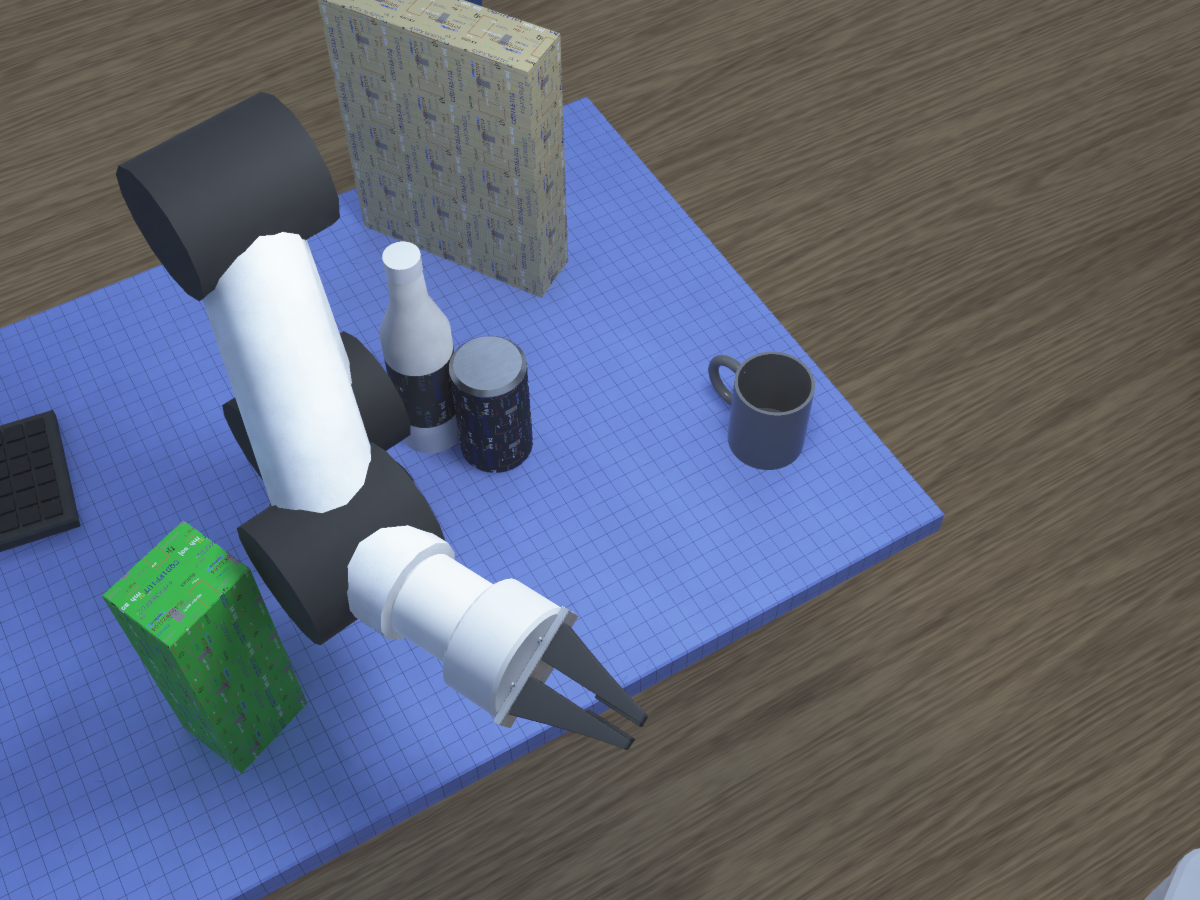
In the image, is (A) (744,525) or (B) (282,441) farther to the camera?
(A) (744,525)

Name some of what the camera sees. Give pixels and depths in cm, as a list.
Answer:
- can [492, 403]: 115.9 cm
- box [455, 132]: 123.9 cm

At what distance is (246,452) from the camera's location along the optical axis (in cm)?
109.6

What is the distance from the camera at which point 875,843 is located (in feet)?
6.287

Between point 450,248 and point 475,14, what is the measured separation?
0.875 ft

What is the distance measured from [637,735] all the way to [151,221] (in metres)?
1.291

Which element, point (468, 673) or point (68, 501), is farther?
point (68, 501)

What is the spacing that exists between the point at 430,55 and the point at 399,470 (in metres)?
0.421

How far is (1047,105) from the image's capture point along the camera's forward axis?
277.2 centimetres

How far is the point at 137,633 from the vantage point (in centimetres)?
94.4

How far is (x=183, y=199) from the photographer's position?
864 mm

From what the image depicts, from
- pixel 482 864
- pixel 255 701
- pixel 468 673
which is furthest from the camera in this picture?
pixel 482 864

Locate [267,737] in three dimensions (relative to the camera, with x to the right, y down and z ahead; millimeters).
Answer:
(-263, 227, 1092)

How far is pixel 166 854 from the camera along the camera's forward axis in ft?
3.450

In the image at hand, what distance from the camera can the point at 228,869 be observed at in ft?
3.427

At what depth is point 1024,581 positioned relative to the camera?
7.058 ft

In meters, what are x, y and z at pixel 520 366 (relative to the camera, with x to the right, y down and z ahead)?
(-0.067, -0.070, 1.164)

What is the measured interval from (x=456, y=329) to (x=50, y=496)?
0.400 m
